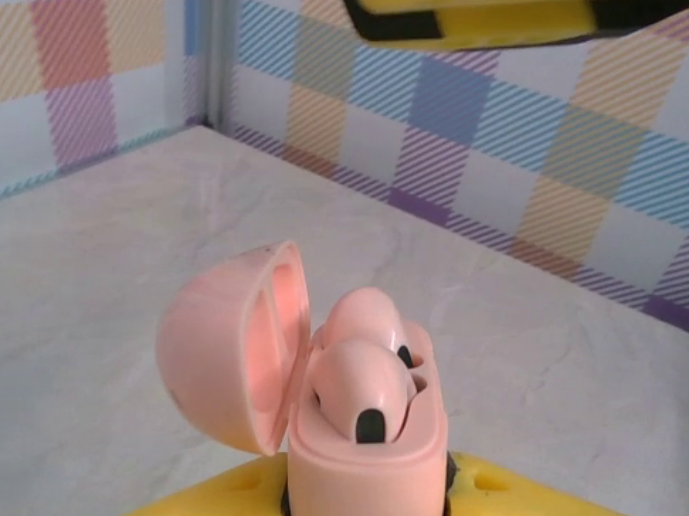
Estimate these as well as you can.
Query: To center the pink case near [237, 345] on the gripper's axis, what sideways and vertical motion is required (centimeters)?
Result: Left 1.6cm and up 3.6cm
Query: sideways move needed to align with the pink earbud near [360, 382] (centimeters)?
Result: Left 0.1cm
